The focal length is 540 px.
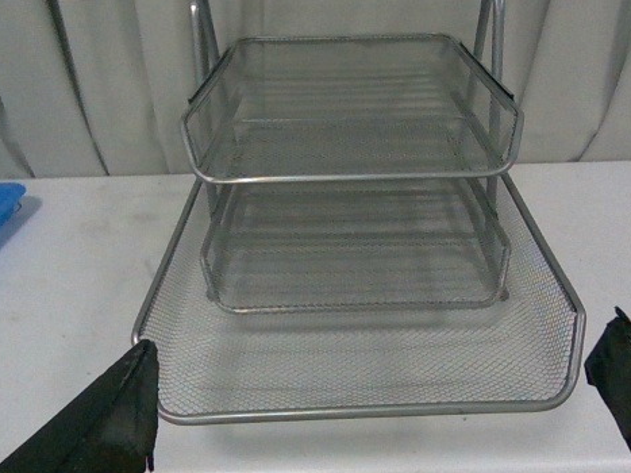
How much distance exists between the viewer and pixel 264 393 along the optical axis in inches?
12.22

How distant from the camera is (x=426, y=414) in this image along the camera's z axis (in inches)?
11.49

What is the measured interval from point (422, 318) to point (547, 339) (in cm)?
19.0

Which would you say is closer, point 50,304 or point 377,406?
point 377,406

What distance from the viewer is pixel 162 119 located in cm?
69.6

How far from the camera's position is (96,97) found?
0.69m

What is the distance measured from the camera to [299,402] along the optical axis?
30.6 centimetres

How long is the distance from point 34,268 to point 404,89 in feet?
1.65

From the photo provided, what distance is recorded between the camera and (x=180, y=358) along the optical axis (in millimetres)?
327

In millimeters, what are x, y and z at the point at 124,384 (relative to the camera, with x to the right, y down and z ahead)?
(-30, 23, 85)

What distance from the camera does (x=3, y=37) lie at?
2.086ft

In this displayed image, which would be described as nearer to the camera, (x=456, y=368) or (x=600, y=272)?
(x=456, y=368)

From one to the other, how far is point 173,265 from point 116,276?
0.23 meters

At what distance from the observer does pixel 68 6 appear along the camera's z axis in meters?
0.62

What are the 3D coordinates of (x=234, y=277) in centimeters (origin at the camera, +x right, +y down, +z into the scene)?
(-8.4, 4.2, 55.7)

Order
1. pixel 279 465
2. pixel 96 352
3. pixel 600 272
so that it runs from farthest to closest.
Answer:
pixel 600 272, pixel 96 352, pixel 279 465

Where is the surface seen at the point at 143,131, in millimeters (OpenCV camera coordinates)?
(-233, -142, 723)

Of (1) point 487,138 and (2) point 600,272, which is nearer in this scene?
(1) point 487,138

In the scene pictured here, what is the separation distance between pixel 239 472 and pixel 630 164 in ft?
2.23

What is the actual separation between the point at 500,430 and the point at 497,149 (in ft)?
0.72

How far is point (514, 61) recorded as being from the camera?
27.23 inches

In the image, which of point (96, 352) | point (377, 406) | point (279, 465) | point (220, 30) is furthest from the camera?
point (220, 30)

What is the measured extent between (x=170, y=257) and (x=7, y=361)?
0.728 feet
